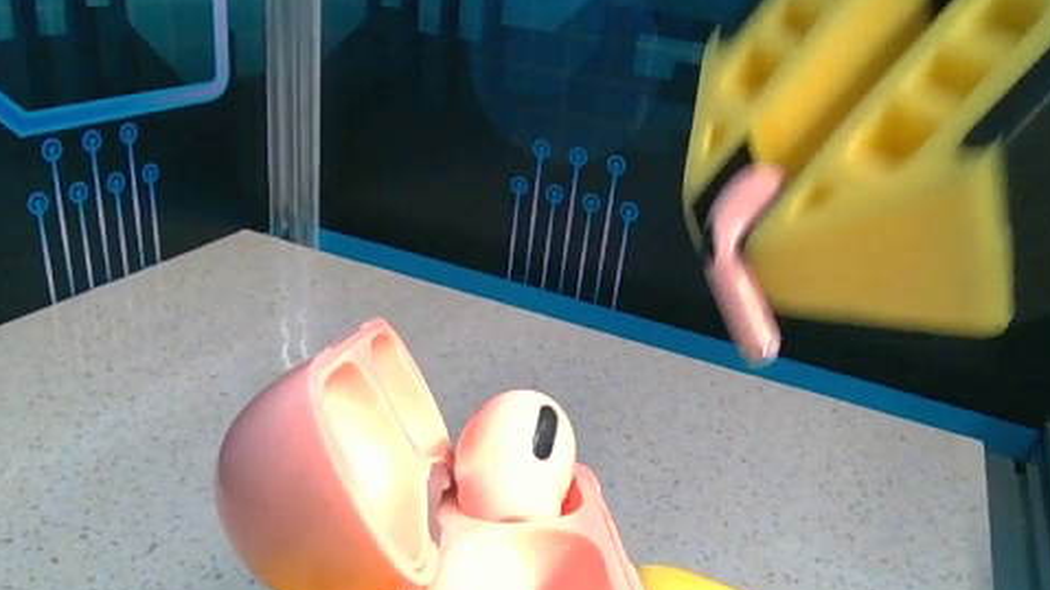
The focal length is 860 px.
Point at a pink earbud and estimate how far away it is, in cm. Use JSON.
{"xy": [514, 452], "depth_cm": 9.9}
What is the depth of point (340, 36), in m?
0.834
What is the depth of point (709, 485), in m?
0.550
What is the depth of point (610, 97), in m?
0.738
